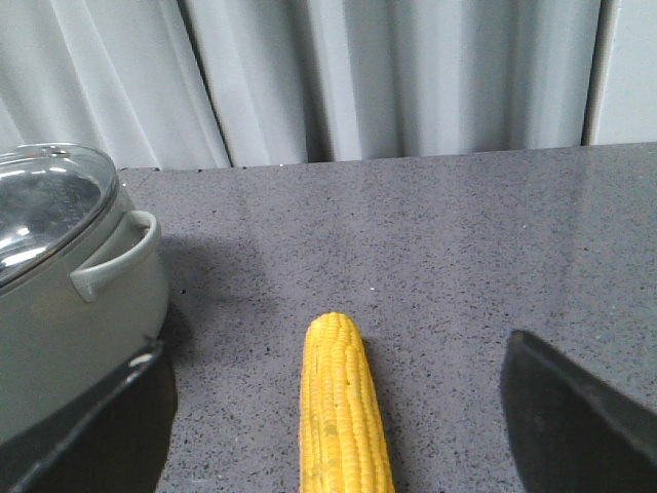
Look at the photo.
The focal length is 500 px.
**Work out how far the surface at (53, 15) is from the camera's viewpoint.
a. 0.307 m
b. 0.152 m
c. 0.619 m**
c

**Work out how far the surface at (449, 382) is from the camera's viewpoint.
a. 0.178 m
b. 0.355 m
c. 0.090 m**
b

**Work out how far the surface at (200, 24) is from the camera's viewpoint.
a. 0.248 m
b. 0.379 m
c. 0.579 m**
c

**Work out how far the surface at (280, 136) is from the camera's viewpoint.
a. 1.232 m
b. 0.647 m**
b

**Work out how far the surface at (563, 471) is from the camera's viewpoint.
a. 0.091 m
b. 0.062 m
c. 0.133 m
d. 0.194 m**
a

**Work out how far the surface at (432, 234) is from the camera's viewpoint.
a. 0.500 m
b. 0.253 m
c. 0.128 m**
a

